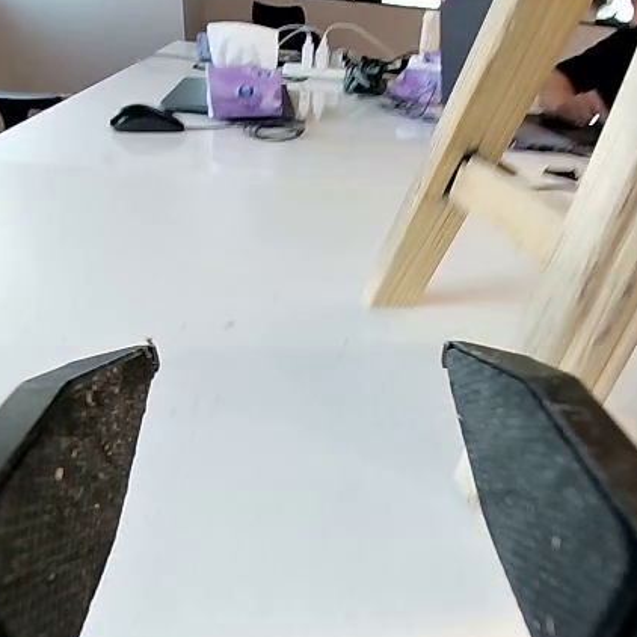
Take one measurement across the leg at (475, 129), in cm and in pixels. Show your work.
Actual size ≈ 4.1 cm
Opposite edges: (444, 114), (506, 145)
Apparent size = sqrt((506 - 444)^2 + (145 - 114)^2) = 69 px
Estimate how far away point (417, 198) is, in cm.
29.8
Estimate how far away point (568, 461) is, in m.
0.06
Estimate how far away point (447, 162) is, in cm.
28.1
